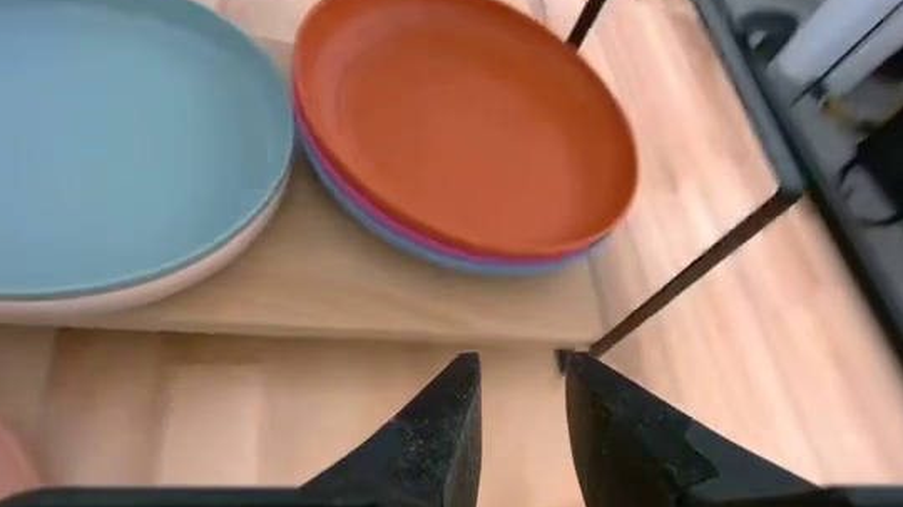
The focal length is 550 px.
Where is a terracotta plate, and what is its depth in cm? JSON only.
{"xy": [465, 117], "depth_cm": 32.2}
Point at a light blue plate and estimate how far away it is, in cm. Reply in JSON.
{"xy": [119, 106], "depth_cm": 27.4}
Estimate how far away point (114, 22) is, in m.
0.285
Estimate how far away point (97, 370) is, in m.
0.250
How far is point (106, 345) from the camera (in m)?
0.257
